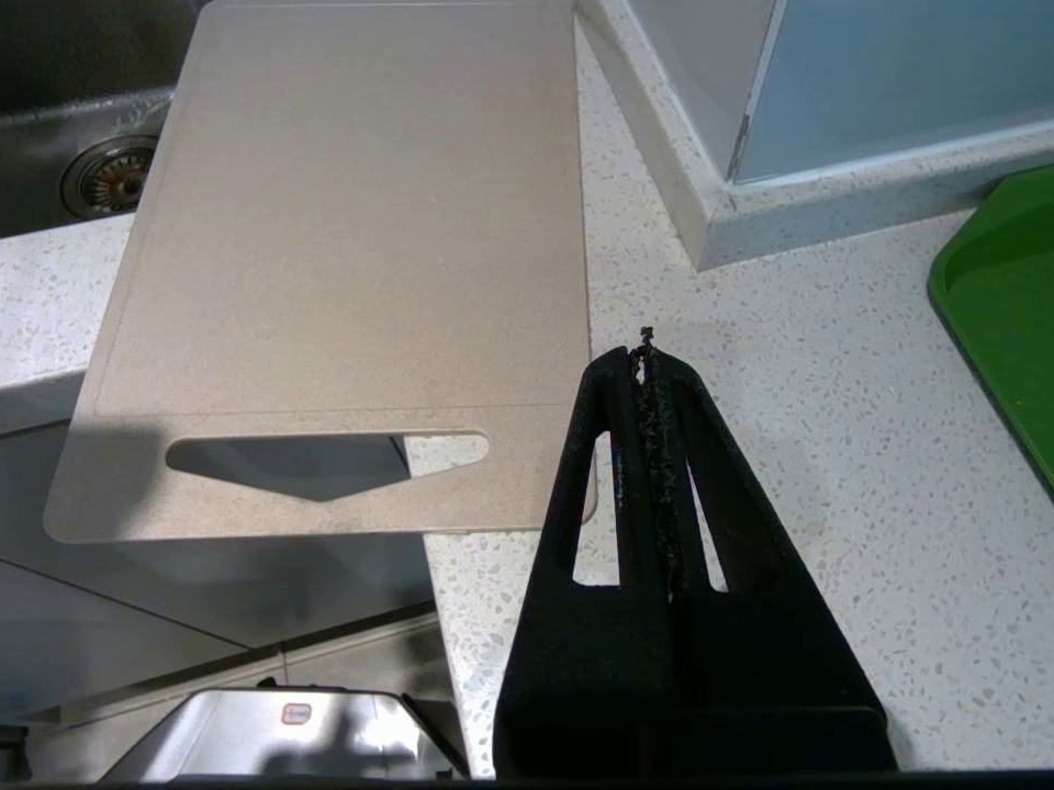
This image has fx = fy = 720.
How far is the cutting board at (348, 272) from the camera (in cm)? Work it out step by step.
Physical span: about 24.6 cm
Opposite edges: (119, 272), (584, 272)
Span in pixels = 584 - 119 = 465 px
Distance from the camera = focal length * physical span / span in pixels = 720 * 24.6 / 465 = 38.1 cm
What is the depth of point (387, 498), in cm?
30.9
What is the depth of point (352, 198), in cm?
40.0
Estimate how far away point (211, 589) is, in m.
0.704
